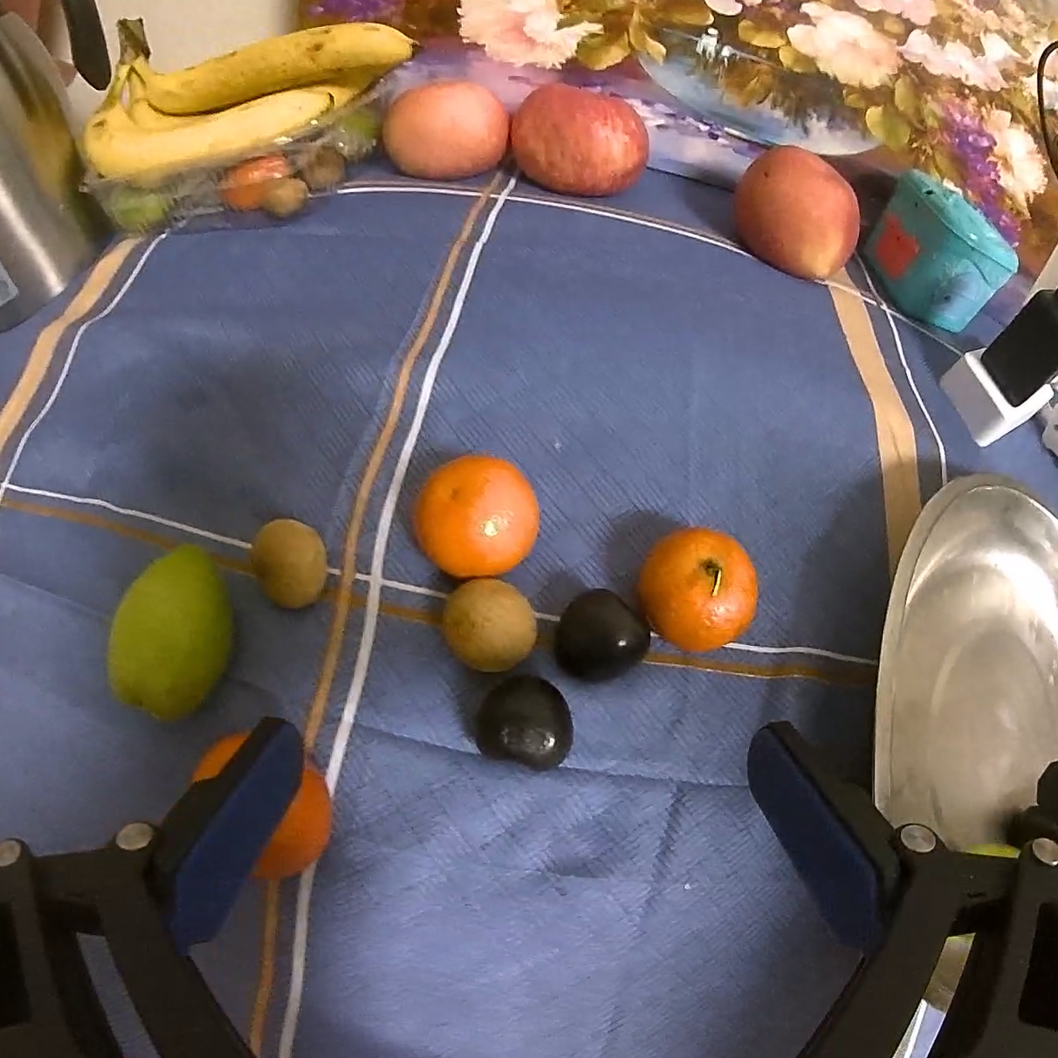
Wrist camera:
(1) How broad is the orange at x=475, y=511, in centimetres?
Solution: 3.5 cm
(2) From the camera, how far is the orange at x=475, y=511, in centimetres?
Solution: 14.4 cm
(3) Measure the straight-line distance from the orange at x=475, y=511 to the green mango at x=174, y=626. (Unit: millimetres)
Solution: 90 mm
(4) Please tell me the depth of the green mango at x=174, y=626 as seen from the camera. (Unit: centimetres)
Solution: 12.2 cm
